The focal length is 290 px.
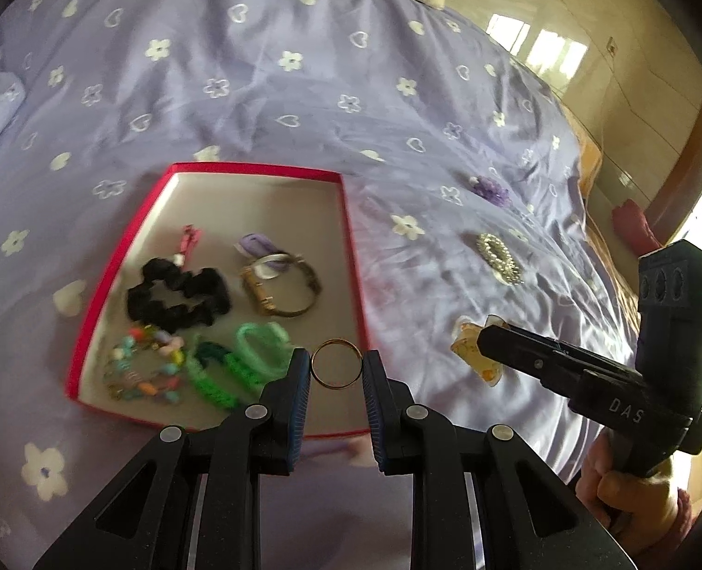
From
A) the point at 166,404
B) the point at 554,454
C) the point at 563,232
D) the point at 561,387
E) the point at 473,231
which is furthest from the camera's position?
the point at 563,232

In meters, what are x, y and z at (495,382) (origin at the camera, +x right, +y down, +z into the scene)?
(0.095, 0.063, 0.162)

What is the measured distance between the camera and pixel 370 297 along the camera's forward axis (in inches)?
10.15

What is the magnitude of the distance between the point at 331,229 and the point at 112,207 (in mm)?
251

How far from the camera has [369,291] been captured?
0.262 metres

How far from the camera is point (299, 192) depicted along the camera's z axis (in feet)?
1.059

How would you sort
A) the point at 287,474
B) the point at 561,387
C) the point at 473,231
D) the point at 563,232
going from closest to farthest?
the point at 287,474 → the point at 561,387 → the point at 473,231 → the point at 563,232

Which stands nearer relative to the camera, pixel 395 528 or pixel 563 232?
pixel 395 528

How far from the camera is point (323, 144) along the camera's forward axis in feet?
1.276

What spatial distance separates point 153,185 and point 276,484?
0.330m

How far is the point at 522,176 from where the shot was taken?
61.7cm

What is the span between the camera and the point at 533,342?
0.425 ft

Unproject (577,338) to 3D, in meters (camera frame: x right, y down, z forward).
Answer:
(0.315, 0.073, 0.299)

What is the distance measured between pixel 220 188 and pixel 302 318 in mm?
195

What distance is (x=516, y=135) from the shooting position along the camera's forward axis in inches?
22.25

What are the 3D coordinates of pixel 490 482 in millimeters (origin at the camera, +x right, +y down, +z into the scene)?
(38, 51, 55)

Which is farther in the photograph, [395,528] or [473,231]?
[473,231]

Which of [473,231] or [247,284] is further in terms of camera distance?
[473,231]

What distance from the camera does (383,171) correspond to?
1.299 feet

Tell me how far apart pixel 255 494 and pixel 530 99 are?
910 millimetres

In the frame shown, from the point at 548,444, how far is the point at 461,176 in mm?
482

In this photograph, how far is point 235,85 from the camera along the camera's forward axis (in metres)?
0.371

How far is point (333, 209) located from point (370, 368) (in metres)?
0.242
